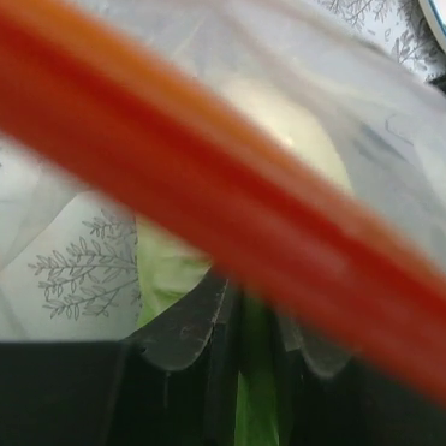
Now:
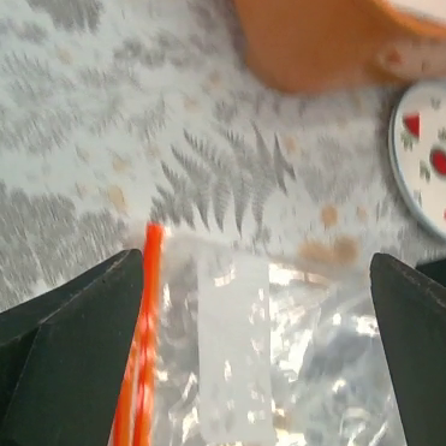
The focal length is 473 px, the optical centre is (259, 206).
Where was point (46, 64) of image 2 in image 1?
out of view
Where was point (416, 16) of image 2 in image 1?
out of view
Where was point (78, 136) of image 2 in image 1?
out of view
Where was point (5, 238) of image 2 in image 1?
out of view
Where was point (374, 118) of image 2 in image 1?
out of view
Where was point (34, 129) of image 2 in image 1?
out of view
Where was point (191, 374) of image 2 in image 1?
hidden
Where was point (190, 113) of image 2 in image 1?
out of view
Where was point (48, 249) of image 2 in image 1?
out of view
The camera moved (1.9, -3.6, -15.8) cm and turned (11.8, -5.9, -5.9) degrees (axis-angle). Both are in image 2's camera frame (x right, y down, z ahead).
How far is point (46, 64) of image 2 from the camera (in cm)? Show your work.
Same point in image 1: out of view, so can't triangulate
Depth ~ 36.2 cm
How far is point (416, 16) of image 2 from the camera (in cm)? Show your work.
Same point in image 1: out of view, so can't triangulate
Depth ~ 47.6 cm
